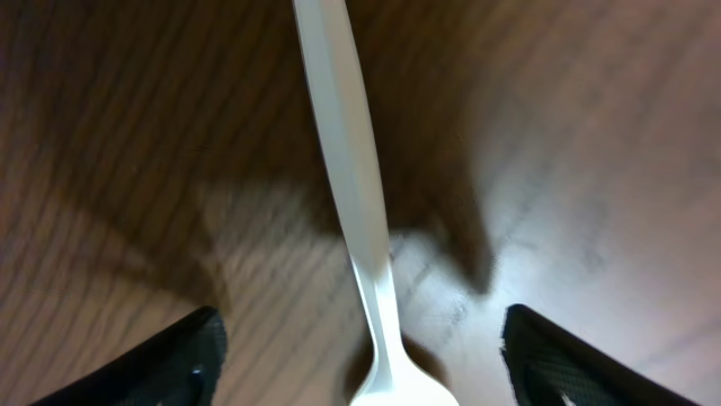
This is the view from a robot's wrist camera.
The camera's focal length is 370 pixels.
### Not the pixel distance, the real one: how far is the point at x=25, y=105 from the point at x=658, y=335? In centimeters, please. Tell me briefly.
17.9 centimeters or so.

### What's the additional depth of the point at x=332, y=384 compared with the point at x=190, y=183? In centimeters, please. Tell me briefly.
Roughly 3.0 centimeters.

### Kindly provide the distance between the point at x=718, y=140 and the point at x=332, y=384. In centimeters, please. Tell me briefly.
roughly 12.2 centimeters

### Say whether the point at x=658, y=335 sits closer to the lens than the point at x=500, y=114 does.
no

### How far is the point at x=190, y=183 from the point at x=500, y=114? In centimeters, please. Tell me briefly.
Estimated: 7.3 centimeters.

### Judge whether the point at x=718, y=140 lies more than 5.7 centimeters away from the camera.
yes

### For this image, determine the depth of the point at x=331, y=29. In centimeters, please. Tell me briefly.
Roughly 7.3 centimeters from the viewpoint.

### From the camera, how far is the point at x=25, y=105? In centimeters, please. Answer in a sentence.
The depth is 7.6 centimeters.

